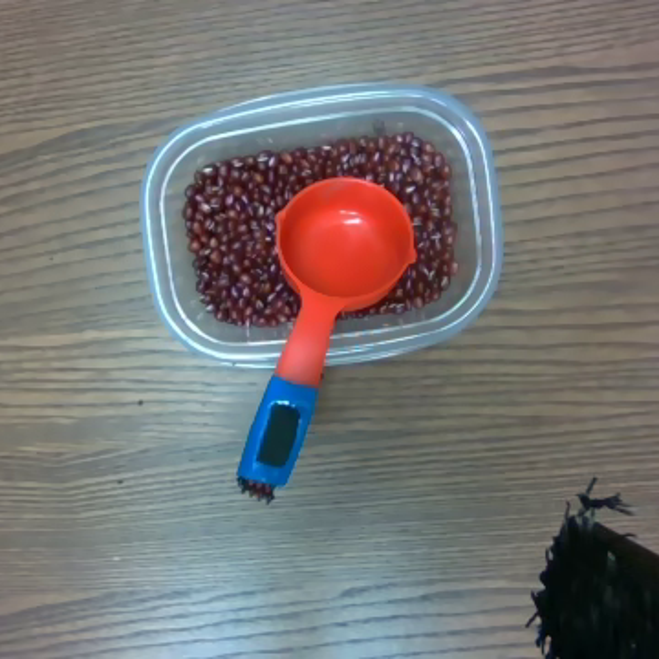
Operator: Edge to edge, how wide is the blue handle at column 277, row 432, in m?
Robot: roughly 0.02m
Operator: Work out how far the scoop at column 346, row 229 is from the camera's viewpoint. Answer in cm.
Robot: The depth is 29cm.
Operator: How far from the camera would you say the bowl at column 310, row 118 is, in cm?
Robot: Estimated at 27cm.
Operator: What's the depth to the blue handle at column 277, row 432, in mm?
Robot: That's 256mm.
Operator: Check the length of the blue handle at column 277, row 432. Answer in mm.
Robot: About 44mm, I think.
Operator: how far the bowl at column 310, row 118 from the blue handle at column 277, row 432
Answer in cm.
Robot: About 14cm apart.
